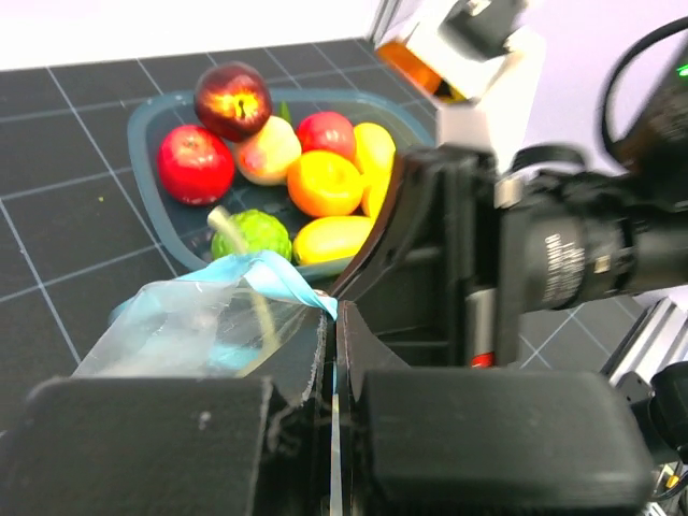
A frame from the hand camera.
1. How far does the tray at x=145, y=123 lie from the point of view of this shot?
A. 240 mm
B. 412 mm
B
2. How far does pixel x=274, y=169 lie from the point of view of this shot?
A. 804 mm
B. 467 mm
B
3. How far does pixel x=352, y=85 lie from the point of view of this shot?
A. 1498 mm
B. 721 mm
B
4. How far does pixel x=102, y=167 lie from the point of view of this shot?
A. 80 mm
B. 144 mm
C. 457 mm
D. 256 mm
C
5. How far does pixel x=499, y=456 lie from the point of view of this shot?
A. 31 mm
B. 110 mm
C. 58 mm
A
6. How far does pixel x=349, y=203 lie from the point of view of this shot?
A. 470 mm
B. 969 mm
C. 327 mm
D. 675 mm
A
